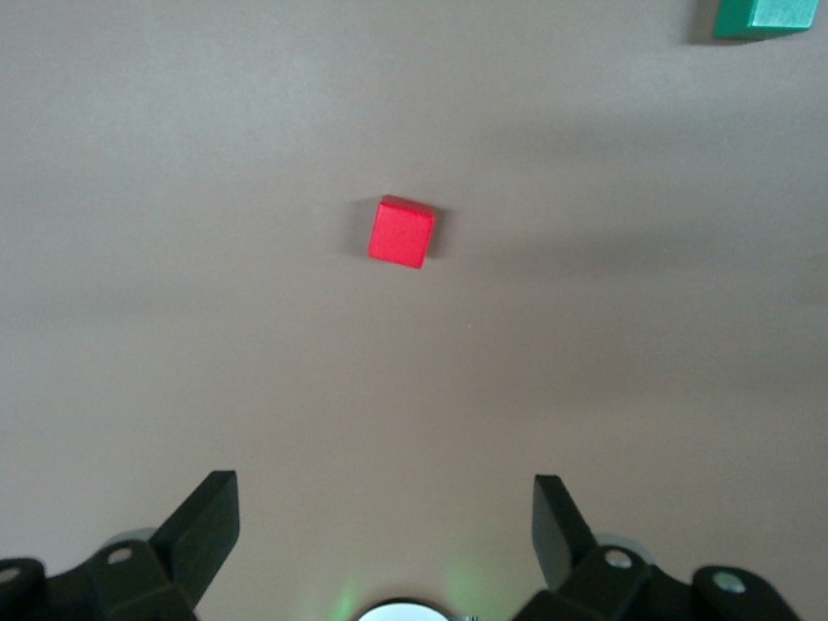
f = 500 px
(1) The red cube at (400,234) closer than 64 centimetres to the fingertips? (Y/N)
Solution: Y.
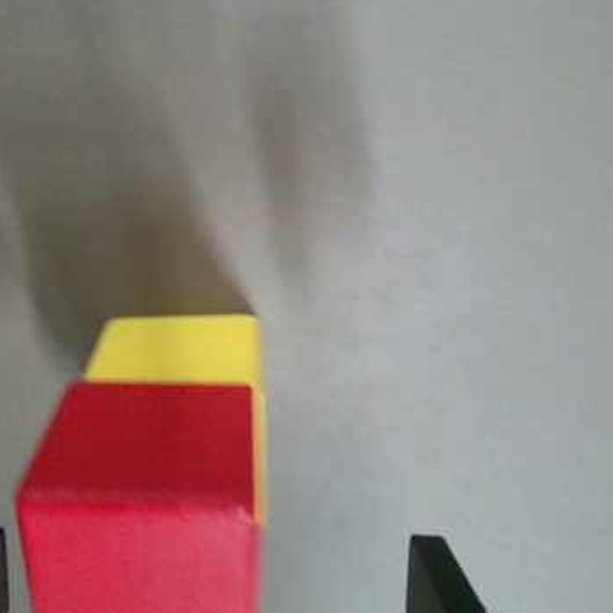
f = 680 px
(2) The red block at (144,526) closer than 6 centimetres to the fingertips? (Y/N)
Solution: Y.
